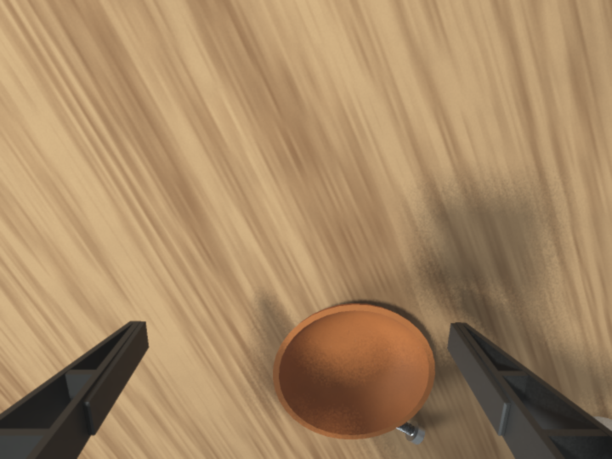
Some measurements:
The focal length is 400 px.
Can you tell how far the bolt at (413, 432) is from the camera? -> Depth: 22.8 centimeters.
Relative to the surface at (47, 65), how far back does the bowl at (354, 371) sit? -> About 4.5 centimeters further away.
Estimate depth: the surface at (408, 2). -> About 16.6 centimeters from the camera.
So how far away from us is the surface at (399, 97) in this picture? -> Close to 17.8 centimeters.
